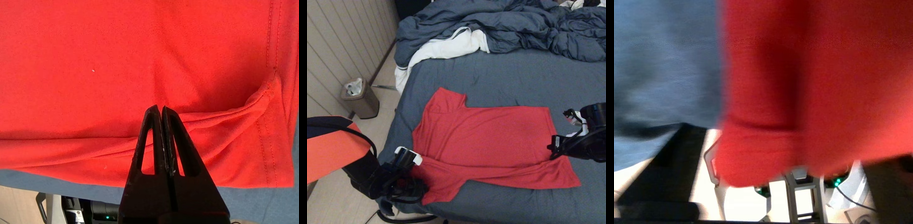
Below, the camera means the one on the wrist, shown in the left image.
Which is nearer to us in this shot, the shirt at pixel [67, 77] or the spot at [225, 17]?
spot at [225, 17]
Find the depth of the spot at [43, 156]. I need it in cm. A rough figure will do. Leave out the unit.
22
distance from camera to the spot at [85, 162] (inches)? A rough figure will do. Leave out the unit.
9
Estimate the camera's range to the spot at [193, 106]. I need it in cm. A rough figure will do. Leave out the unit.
19
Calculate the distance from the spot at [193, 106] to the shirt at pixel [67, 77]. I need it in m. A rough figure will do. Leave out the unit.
0.13
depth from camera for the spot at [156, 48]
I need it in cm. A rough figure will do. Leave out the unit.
19
